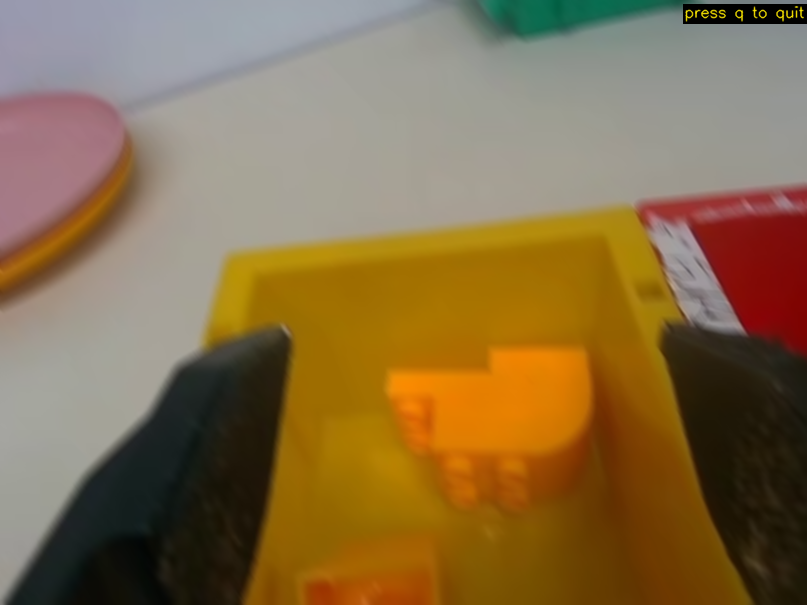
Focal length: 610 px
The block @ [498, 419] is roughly 2.4 inches across.
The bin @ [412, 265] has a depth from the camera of 7.5 inches.
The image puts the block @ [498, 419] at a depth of 7.4 inches.
